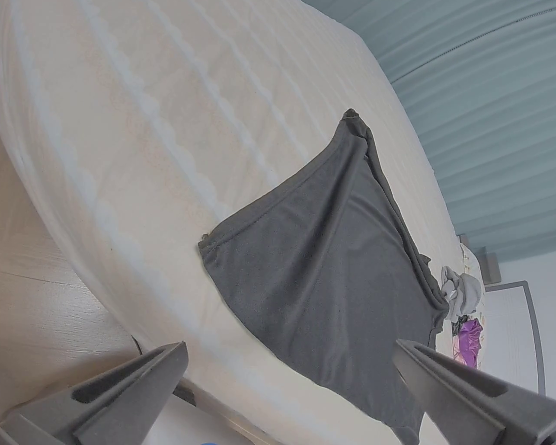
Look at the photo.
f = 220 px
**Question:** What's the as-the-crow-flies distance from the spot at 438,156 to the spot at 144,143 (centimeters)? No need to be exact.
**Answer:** 177 centimeters

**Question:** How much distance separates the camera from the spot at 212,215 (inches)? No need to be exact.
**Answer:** 7 inches

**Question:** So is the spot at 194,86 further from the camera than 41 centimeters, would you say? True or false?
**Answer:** false

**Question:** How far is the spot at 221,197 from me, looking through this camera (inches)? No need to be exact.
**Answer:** 7 inches

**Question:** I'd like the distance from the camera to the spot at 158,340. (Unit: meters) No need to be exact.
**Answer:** 0.15 meters

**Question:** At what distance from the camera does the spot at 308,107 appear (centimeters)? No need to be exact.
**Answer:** 32 centimeters

